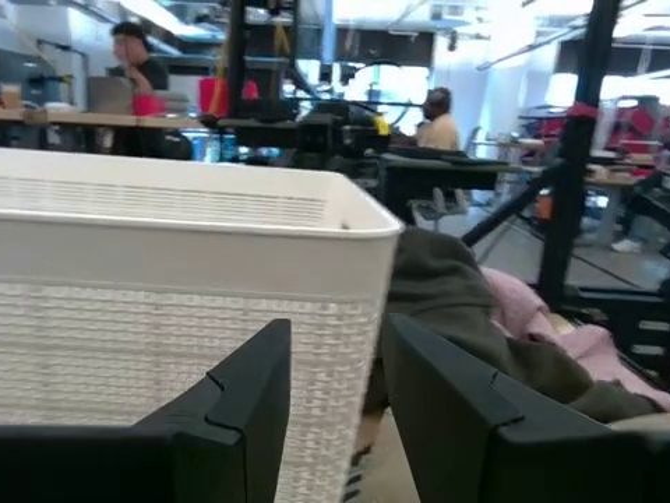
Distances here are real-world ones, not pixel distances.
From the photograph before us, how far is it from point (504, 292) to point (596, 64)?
422mm

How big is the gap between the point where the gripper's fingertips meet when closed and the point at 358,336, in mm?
69

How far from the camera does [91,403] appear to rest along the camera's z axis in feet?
0.56

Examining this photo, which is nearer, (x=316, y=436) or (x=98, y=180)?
(x=316, y=436)

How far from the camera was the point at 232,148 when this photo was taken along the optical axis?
134.7 cm

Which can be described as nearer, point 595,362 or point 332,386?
point 332,386

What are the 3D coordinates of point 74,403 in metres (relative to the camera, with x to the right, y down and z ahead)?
(-0.103, 0.060, 0.170)

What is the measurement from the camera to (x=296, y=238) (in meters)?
0.16

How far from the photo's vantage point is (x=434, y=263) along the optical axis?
1.600ft

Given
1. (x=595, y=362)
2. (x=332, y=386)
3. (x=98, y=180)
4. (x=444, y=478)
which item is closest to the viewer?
(x=444, y=478)

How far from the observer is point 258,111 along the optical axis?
1.31m

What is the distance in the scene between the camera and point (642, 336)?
0.82 m

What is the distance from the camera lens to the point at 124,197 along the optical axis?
426mm

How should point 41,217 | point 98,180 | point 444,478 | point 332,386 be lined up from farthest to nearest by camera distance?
point 98,180 > point 332,386 > point 41,217 > point 444,478

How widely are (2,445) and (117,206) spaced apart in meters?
0.44

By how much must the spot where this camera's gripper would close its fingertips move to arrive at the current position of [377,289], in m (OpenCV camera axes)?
(0.014, -0.006, 0.064)

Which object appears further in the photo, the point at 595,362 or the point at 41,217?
the point at 595,362

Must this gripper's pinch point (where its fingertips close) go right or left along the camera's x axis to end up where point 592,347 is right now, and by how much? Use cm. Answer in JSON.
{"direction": "right", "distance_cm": 30.4}

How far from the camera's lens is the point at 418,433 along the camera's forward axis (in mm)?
87

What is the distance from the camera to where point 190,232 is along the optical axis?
15.4 centimetres

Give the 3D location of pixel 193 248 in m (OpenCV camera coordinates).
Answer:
(-0.050, -0.001, 0.155)

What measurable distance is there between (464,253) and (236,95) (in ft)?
3.11

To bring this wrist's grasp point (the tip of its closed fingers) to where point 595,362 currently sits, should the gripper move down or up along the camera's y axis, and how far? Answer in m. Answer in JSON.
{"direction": "down", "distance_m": 0.107}

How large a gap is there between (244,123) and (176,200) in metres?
0.94

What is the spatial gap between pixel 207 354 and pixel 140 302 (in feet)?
0.10

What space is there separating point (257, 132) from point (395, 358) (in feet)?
4.27

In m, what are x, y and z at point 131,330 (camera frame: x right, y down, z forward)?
(-0.076, 0.029, 0.163)
